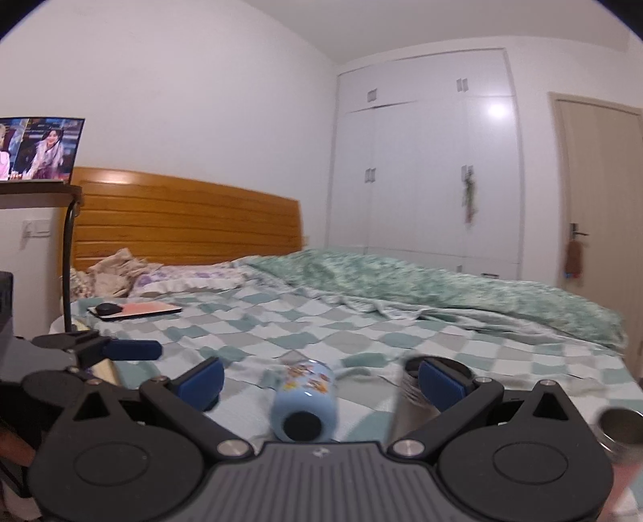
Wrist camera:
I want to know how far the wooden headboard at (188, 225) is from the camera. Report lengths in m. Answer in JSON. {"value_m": 1.585}
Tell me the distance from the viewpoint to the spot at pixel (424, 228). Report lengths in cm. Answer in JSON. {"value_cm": 220.8}
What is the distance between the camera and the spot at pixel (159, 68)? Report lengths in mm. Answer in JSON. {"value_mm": 1275}
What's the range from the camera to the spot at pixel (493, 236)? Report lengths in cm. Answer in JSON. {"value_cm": 187.6}
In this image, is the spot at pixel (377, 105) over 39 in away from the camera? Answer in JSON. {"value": true}
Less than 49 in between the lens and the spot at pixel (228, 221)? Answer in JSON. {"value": false}
